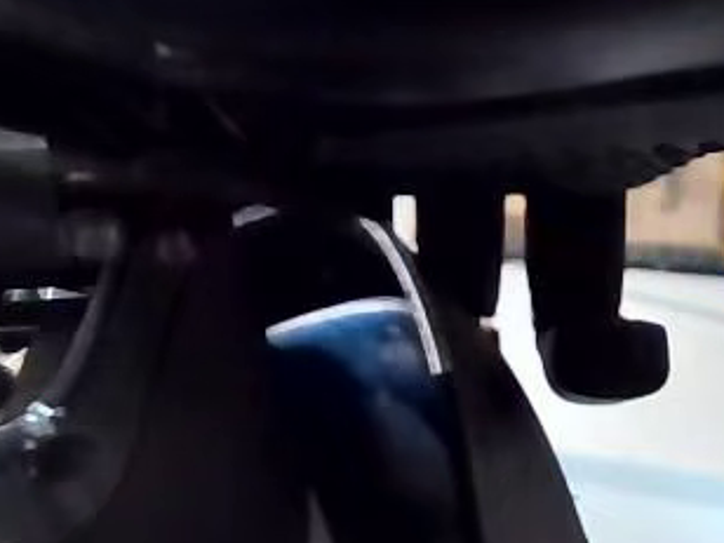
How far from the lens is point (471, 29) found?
62 millimetres

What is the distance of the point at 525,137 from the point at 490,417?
2.9 cm

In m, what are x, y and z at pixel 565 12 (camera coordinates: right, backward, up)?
(0.017, -0.062, 0.022)

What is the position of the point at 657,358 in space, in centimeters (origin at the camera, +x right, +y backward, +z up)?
(5.2, -12.6, -1.6)

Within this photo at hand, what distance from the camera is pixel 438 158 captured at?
0.073 metres

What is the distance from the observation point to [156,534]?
6.1 cm

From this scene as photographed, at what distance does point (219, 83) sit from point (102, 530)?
3.9cm

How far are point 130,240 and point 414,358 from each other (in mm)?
33

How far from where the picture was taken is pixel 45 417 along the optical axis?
54 mm

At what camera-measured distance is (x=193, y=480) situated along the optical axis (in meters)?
0.065

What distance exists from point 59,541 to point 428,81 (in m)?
0.050

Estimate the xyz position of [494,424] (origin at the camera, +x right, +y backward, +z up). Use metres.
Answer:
(0.014, -0.075, -0.016)

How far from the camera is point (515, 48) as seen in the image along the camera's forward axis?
63mm

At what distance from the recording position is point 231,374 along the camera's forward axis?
0.069 metres

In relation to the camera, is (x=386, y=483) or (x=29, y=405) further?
(x=386, y=483)

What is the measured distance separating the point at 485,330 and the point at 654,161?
0.026 meters

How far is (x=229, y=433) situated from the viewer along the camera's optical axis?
0.223ft

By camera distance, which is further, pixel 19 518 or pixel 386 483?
pixel 386 483

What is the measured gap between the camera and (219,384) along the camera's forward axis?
0.222 feet

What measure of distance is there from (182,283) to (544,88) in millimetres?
37
